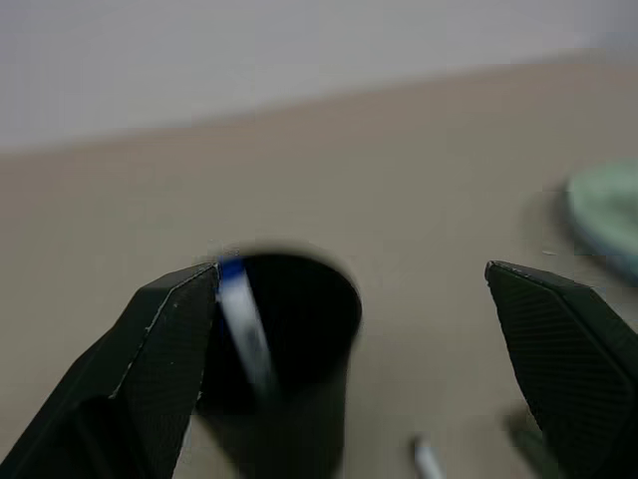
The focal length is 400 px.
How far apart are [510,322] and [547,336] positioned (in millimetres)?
16

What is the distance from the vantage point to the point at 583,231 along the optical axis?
1.157 feet

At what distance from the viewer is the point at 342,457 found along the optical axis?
8.98 inches

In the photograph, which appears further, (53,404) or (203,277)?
(203,277)

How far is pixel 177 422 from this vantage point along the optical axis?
7.4cm

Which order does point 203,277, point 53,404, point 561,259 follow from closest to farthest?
point 53,404 < point 203,277 < point 561,259

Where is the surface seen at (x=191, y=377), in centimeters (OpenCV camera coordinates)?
(-2.7, 2.8, 8.2)

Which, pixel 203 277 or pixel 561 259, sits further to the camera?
pixel 561 259

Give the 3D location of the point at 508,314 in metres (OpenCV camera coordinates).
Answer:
(0.045, 0.017, 0.094)

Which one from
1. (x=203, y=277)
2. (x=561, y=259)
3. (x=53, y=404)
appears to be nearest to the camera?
(x=53, y=404)

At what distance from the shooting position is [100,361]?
61mm

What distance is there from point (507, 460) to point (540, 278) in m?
0.186

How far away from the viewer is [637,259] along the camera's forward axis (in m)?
0.304

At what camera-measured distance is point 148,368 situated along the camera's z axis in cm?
6.4

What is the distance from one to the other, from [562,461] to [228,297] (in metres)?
0.134

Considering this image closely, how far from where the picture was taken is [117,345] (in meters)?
0.063

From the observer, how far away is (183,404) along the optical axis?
0.077m

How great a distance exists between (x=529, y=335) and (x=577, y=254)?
316mm

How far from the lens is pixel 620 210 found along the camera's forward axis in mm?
362

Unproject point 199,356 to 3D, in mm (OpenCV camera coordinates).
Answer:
(-27, 25, 88)

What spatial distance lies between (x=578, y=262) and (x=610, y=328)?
31.8 cm

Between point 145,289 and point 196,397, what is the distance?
27 millimetres
